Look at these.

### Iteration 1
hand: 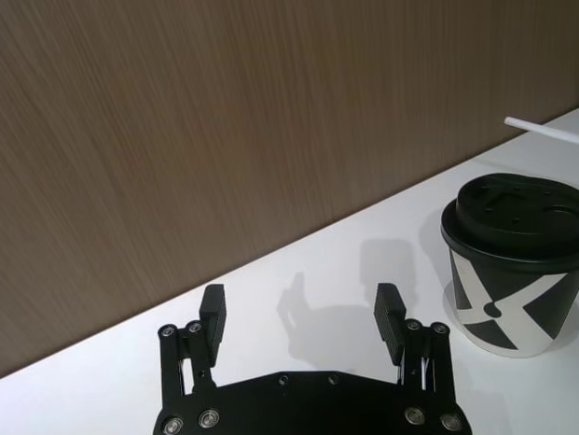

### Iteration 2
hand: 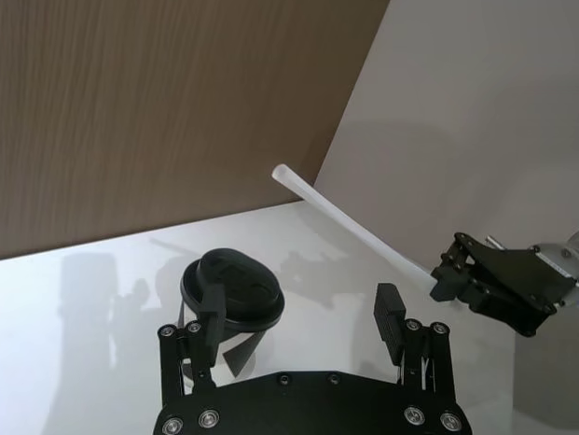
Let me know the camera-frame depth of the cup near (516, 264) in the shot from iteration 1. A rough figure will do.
Around 20 centimetres

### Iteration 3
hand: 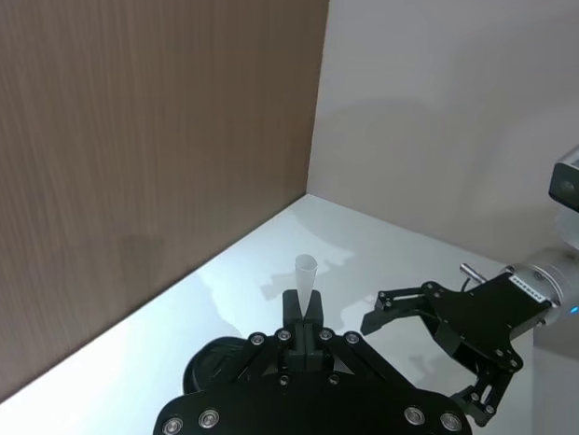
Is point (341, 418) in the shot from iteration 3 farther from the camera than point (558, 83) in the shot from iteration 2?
No
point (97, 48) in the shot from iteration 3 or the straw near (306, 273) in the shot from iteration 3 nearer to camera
The straw near (306, 273) in the shot from iteration 3
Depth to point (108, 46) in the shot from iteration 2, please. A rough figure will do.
Around 36 centimetres
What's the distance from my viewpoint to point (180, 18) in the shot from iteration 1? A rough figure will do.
Around 30 centimetres
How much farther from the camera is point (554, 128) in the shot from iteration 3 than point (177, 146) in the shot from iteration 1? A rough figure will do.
23 centimetres
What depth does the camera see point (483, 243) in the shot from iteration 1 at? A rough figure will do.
Around 21 centimetres
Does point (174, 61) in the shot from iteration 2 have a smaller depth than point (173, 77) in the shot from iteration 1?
No
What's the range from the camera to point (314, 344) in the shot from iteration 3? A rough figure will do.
Around 15 centimetres
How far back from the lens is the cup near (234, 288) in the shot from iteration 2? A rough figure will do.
Around 29 centimetres
